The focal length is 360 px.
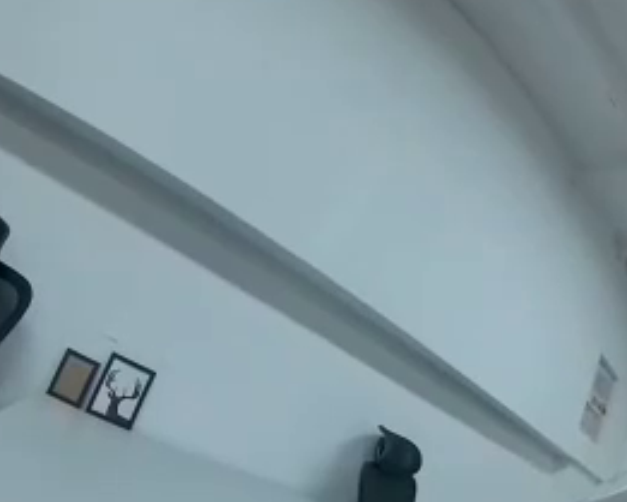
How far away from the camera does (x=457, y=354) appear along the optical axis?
125.8cm

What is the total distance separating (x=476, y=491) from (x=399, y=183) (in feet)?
4.648

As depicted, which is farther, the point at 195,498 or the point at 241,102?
the point at 241,102

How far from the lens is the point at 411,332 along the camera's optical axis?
1.190 meters

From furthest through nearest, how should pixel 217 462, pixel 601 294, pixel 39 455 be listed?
1. pixel 601 294
2. pixel 217 462
3. pixel 39 455

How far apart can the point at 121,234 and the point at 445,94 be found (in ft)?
4.312

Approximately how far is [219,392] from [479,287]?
1.055 metres

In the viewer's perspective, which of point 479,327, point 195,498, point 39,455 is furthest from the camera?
point 479,327

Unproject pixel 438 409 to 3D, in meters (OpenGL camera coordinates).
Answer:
(0.515, -0.634, -1.329)

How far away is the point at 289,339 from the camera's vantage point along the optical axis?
45.59 inches

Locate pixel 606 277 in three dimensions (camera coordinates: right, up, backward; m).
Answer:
(1.810, -0.039, -1.885)

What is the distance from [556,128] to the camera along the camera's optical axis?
179.9 centimetres

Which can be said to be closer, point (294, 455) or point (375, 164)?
point (294, 455)

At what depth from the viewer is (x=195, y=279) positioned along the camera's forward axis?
1.091 meters

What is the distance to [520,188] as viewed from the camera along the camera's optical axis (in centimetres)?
160.5

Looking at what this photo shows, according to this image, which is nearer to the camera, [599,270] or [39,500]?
[39,500]

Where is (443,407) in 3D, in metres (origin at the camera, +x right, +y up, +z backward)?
(0.540, -0.628, -1.340)

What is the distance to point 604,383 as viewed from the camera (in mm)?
1729

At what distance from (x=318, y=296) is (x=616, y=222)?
6.699ft

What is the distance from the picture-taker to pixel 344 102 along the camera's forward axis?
50.55 inches

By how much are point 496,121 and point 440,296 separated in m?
0.932

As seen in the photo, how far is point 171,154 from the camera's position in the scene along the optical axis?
100.7 cm

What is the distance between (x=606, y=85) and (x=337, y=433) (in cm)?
193.2
